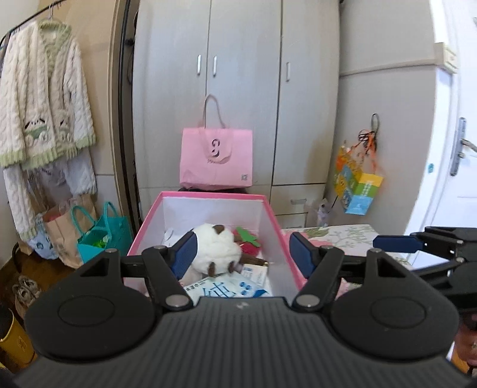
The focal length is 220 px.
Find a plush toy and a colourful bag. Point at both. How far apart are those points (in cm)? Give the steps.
Plush toy: at (217, 256), depth: about 29.3 cm
Colourful bag: at (216, 158), depth: about 94.9 cm
Difference across the image: about 22.3 cm
Depth difference = 94.9 - 29.3 = 65.6 cm
Total distance = sqrt(difference across the image^2 + depth difference^2) = sqrt(22.3^2 + 65.6^2) = 69.3 cm
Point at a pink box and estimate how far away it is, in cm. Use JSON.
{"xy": [179, 212], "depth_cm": 42.6}
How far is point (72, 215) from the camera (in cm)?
82.9
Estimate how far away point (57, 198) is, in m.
1.070
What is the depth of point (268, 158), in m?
1.124
